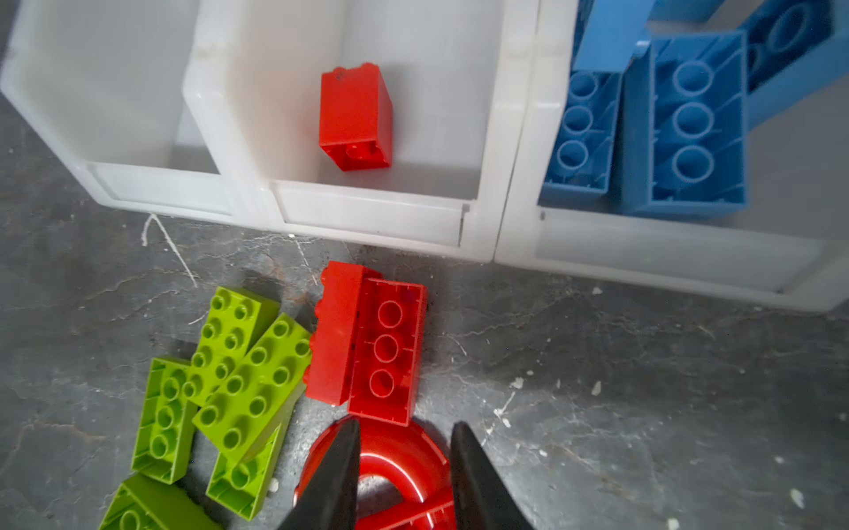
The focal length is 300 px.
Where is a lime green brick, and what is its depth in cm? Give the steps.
Pixel: (246, 409)
Edges: (234, 368), (289, 415)
Span in pixels = √((289 − 234)² + (415 − 368)²) = 72 px
Physical span ≈ 3.7 cm
Depth = focal length × physical span ÷ span in pixels = 300 × 3.7 ÷ 72 = 15.4 cm
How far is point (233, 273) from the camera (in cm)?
19.7
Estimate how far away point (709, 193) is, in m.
0.112
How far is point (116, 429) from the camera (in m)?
0.203
